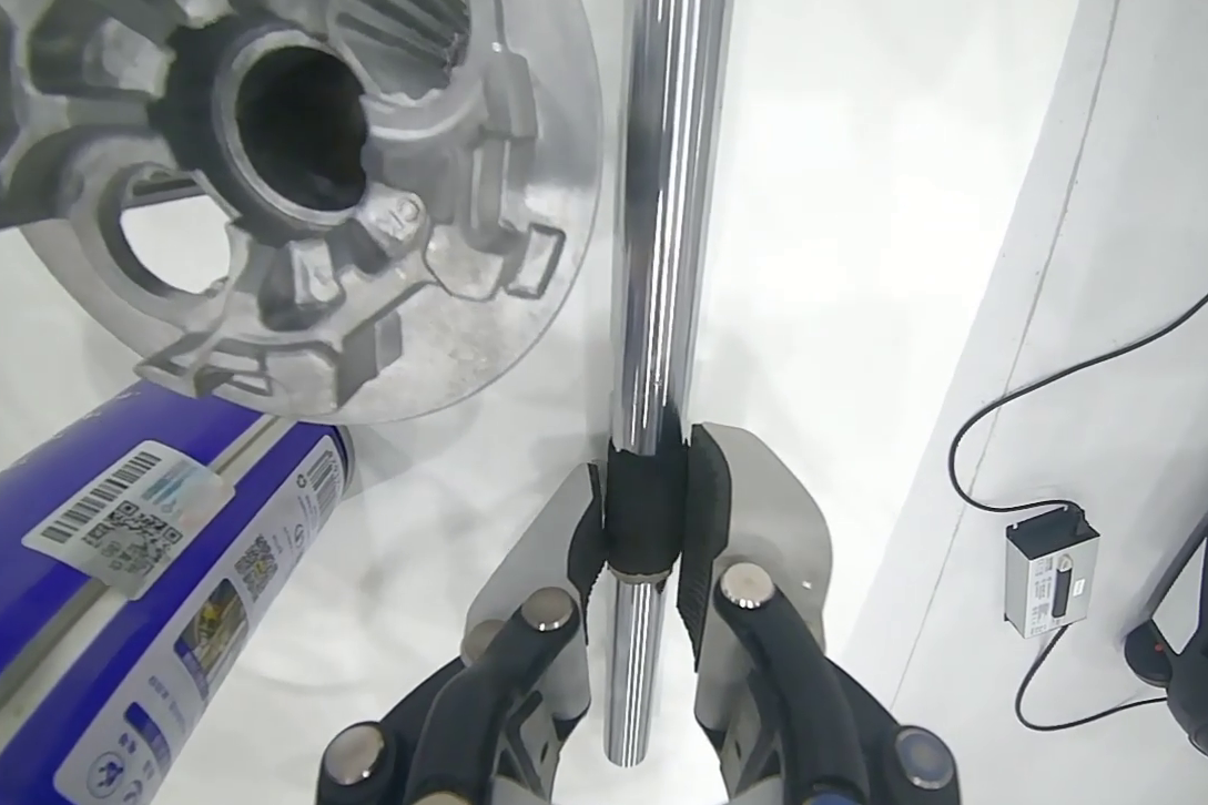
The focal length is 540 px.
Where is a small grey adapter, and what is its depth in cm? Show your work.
Position in the image: (1048, 570)
Edge pixels: (1004, 568), (1094, 571)
Apparent span = √((1094 − 1004)² + (571 − 568)²) = 90 px
Real span ≈ 14.4 cm
Depth = focal length × real span ÷ apparent span = 540 × 14.4 ÷ 90 = 86.4 cm
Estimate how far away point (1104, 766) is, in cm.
132.0
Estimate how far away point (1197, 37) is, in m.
0.53
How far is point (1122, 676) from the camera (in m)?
1.16
